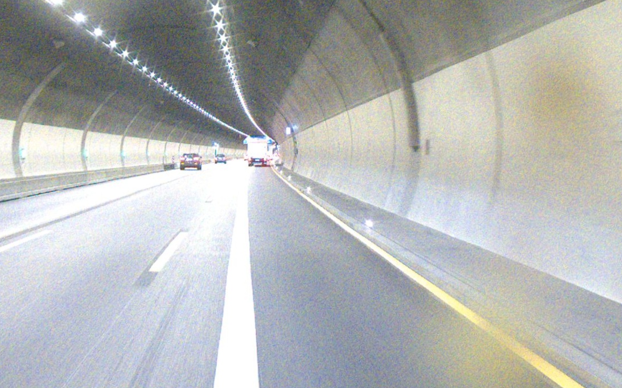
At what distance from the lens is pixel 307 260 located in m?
13.6

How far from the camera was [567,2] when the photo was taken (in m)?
10.8

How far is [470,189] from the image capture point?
1622 centimetres

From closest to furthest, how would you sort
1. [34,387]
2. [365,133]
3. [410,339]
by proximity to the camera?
[34,387]
[410,339]
[365,133]

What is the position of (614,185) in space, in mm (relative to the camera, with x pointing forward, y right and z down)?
(10090, 3274, -93)

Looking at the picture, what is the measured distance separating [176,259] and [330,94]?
25.0m

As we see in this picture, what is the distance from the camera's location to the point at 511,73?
45.2ft

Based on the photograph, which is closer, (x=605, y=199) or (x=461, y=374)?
(x=461, y=374)

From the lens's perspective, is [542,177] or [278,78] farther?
[278,78]

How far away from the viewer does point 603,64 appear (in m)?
10.4

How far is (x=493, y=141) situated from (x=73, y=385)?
1022cm

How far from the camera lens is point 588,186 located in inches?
426

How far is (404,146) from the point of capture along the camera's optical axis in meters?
23.2

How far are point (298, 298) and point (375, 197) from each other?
1685 centimetres

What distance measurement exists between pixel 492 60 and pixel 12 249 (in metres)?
8.09

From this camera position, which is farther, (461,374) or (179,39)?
(179,39)

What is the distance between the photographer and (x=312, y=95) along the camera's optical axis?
45.1 m

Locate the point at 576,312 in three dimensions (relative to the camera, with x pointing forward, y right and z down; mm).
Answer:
(8615, 2431, 1037)

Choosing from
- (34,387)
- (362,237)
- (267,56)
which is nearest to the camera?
(34,387)

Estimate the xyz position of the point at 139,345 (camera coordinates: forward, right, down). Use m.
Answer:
(7.45, -1.40, 1.17)

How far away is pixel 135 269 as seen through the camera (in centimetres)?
1210

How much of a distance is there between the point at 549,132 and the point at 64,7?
100 ft

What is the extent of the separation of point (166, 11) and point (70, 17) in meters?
5.48
